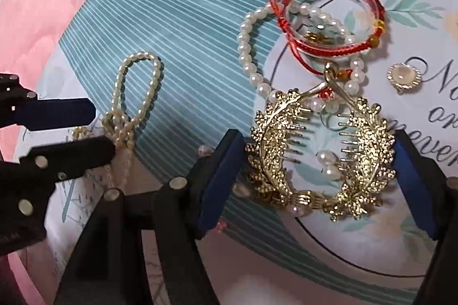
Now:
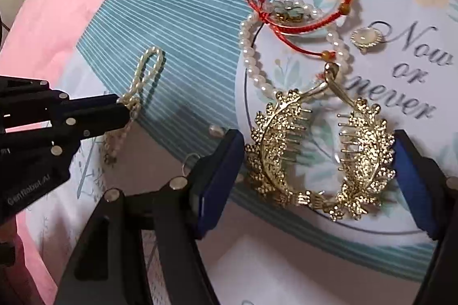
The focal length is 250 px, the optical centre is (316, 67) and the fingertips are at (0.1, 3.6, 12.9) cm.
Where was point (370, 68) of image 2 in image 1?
[407, 110]
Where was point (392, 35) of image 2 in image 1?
[429, 74]
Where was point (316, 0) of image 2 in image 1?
[347, 23]
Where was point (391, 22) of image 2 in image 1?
[427, 59]
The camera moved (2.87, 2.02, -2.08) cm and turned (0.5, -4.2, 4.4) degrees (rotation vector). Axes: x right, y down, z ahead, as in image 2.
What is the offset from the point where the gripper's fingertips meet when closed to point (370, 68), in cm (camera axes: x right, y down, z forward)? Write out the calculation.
In image 1: (407, 110)
Lens distortion: small
With the camera's turn undone = (407, 110) rotated by (-0.5, 4.2, -4.4) degrees = (432, 106)
Parallax in x = 432 − 370 = 62 px
Pixels from centre = 432 − 316 = 116 px
Depth = (focal length × move right − pixels from centre × move ahead) / parallax = (250 × 2.87 − 116 × (-2.08)) / 62 = (717.5 − (-241.28)) / 62 = 958.78 / 62 = 15.5 cm
Right of the camera = (x − centre x) × depth / focal length = (370 − 316) × 15.5 / 250 = 3.3 cm
Down from the camera = (y − centre y) × depth / focal length = (68 − 67) × 15.5 / 250 = 0.1 cm
From the fingertips = (right, down, depth) − fingertips = (3.3, 0.1, 15.5) − (0.1, 3.6, 12.9) = (3.2, -3.5, 2.6) cm
Between the fingers? no
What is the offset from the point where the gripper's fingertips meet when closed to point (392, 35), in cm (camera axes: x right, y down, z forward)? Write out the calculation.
In image 1: (429, 74)
Lens distortion: too large to triangulate
Depth ≈ 15.4 cm
Right of the camera ≈ 4.9 cm
Down from the camera ≈ -2.0 cm
From the fingertips = (right, down, depth) − fingertips = (4.9, -2.0, 15.4) − (0.1, 3.6, 12.9) = (4.8, -5.6, 2.5) cm
Between the fingers? no
